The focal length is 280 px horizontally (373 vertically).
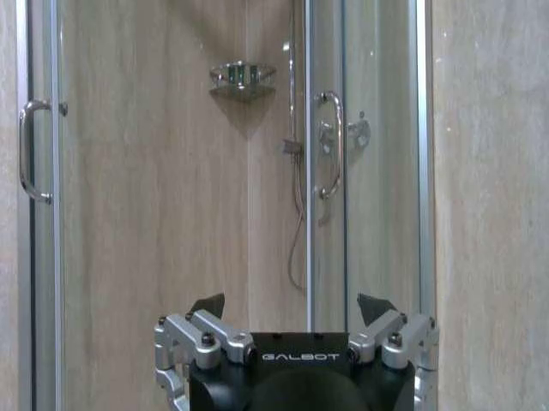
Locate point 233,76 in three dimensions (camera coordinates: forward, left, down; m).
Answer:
(1.287, 0.200, -0.465)

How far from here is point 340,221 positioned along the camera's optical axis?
101.6 cm

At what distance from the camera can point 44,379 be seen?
86.4cm

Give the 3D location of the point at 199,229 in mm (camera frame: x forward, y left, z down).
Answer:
(1254, 348, 64)

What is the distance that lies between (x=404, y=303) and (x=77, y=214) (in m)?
1.092

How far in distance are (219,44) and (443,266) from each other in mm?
1167

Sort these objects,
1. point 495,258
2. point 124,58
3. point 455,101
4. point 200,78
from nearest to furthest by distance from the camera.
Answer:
point 495,258
point 455,101
point 124,58
point 200,78

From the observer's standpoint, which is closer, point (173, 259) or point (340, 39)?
point (340, 39)

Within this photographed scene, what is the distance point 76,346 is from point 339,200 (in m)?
0.964

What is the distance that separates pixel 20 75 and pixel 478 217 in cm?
134.6

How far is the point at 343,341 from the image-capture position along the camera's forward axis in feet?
0.448

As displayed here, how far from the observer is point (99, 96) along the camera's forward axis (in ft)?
3.302

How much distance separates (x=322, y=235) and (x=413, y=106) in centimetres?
45.4

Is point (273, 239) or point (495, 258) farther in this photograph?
point (273, 239)

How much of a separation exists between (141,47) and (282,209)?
29.56 inches

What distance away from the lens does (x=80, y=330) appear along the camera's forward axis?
95.2 cm

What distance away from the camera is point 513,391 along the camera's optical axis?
25.60 inches

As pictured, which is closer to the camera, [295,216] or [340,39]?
[340,39]

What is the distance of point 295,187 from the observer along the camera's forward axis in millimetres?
1167

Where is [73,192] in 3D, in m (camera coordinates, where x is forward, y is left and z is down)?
(0.942, 0.692, -0.048)

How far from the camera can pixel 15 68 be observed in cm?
85.9

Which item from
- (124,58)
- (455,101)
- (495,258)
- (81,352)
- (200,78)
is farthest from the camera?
(200,78)

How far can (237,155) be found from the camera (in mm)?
1381
